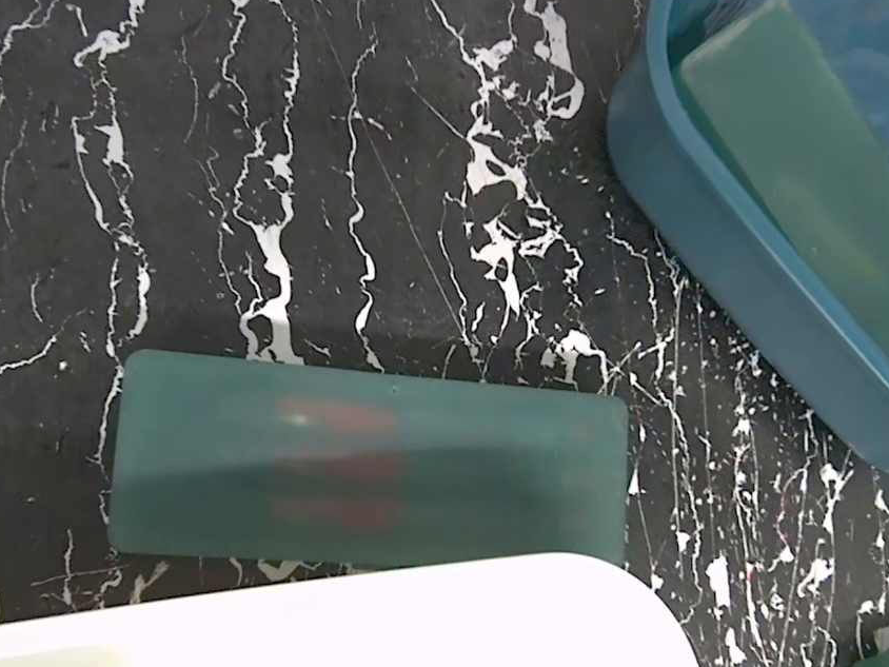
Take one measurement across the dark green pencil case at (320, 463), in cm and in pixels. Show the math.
Physical span ~ 19.6 cm
Endpoints: (111, 450), (627, 483)
Span in the image = sqrt((627 - 111)**2 + (483 - 450)**2) = 517 px
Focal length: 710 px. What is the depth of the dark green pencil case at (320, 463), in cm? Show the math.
Depth = focal length * physical span / span in the image = 710 * 19.6 / 517 = 26.9 cm
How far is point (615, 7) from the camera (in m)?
0.335
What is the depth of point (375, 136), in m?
0.304
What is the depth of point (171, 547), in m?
0.249
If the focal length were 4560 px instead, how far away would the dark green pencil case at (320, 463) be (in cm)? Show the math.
Depth = focal length * physical span / span in the image = 4560 * 19.6 / 517 = 172.9 cm
